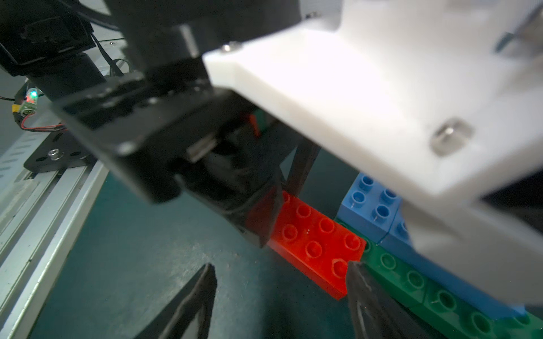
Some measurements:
The top blue brick @ <370, 204> sits 3.4 in from the gripper's fingertips.
